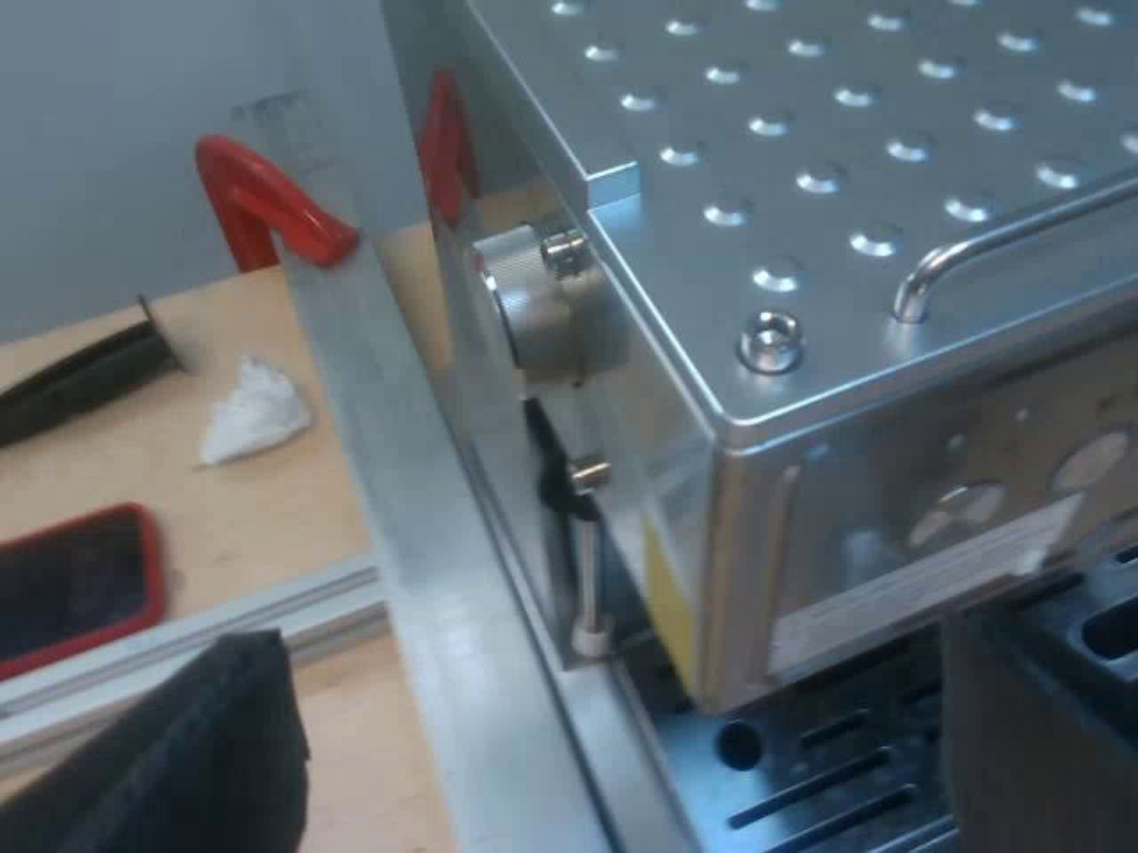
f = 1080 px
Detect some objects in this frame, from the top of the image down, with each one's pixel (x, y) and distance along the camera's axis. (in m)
1. red clamp: [249, 196], 0.614 m
2. silver espresso machine: [804, 343], 0.167 m
3. dark green tool: [109, 368], 0.601 m
4. crumpled white tissue: [265, 409], 0.569 m
5. red smartphone: [82, 583], 0.518 m

